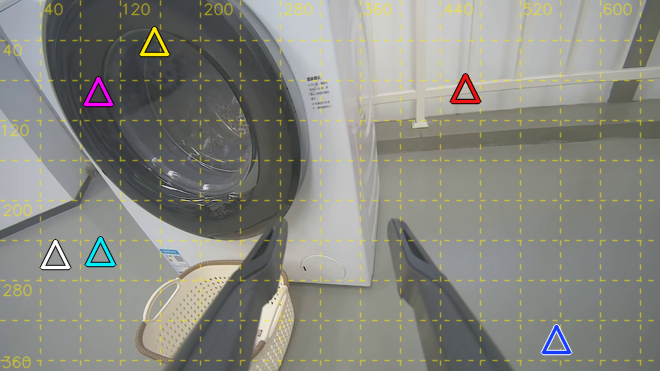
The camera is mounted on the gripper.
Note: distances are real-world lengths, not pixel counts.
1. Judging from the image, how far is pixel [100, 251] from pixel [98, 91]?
812mm
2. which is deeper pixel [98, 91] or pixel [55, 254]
Pixel [55, 254]
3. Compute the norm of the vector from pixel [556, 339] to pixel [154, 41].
840mm
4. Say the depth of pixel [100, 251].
933mm
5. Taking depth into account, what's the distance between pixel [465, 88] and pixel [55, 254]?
1810mm
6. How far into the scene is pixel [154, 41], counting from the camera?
378mm
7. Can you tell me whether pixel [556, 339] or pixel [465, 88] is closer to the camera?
Pixel [556, 339]
